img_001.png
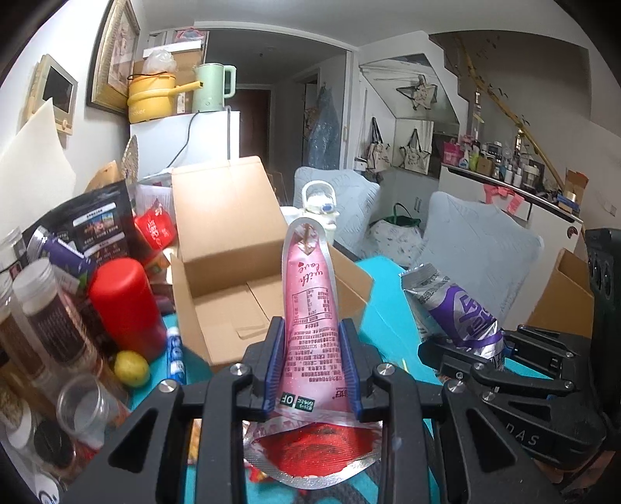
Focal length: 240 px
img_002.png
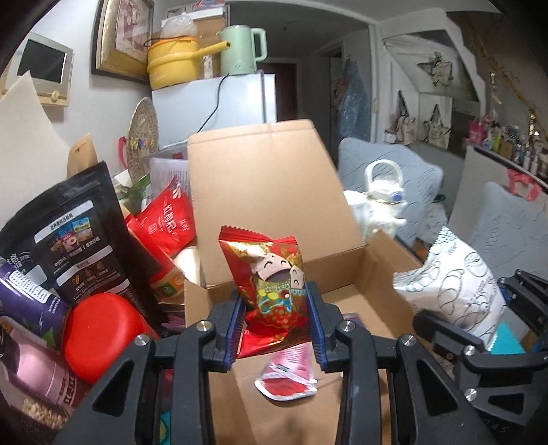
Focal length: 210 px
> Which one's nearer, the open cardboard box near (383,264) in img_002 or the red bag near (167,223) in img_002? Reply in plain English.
Of the red bag near (167,223) in img_002 and the open cardboard box near (383,264) in img_002, the one nearer the lens is the open cardboard box.
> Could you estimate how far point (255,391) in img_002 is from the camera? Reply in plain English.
The camera sees point (255,391) in img_002 at a depth of 8.0 inches.
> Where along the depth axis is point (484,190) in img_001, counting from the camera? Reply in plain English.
Point (484,190) in img_001 is at a depth of 46.2 inches.
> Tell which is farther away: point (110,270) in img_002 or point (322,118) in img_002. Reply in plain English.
Measured from the camera, the farther of point (110,270) in img_002 and point (322,118) in img_002 is point (322,118) in img_002.
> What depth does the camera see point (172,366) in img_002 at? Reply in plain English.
Point (172,366) in img_002 is at a depth of 2.5 inches.
